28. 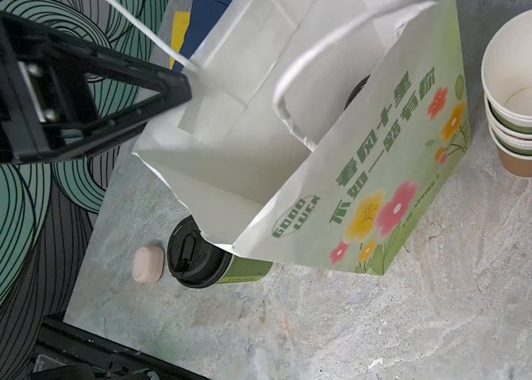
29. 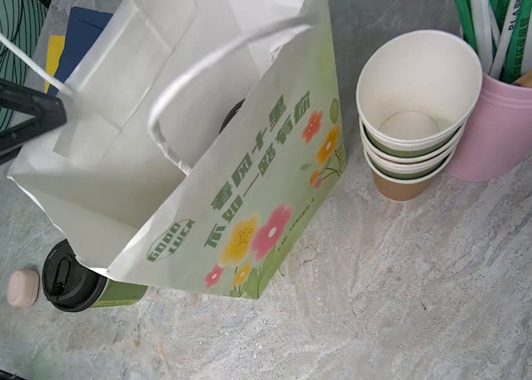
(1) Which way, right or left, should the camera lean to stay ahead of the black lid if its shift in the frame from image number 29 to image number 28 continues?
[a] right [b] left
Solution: a
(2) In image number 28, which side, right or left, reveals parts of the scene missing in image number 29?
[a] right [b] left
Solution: b
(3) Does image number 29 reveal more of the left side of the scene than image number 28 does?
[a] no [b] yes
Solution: a
